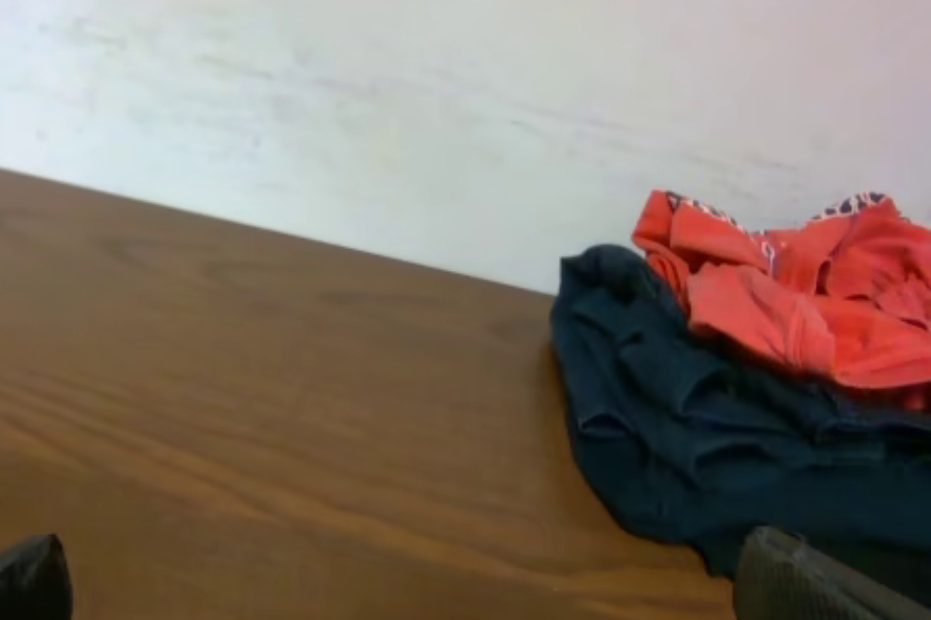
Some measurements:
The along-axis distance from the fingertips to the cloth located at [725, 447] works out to 21.3cm.
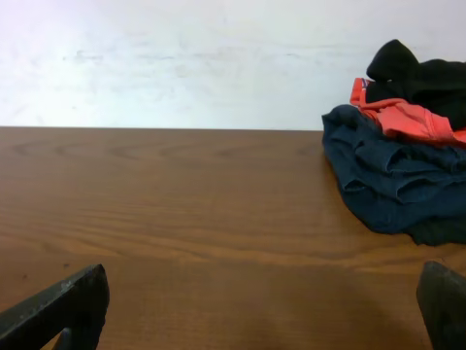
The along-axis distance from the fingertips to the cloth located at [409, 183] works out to 22.7cm.
